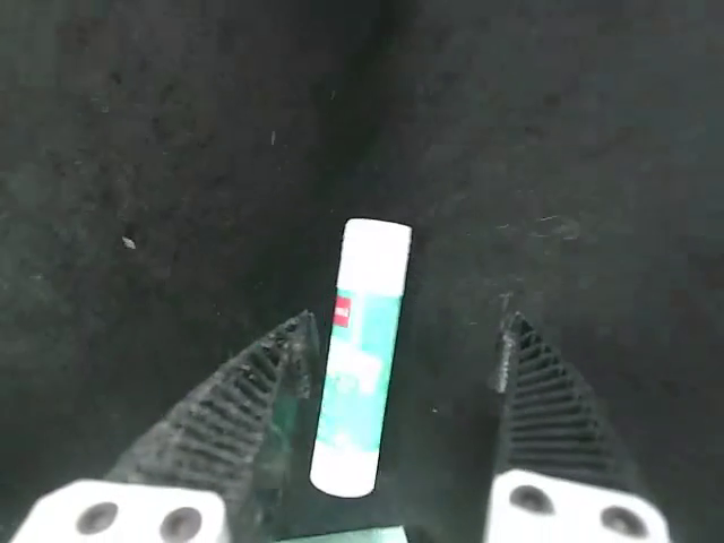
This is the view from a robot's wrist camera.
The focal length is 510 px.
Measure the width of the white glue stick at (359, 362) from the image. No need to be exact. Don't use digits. two centimetres
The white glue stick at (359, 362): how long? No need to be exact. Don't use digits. eight centimetres
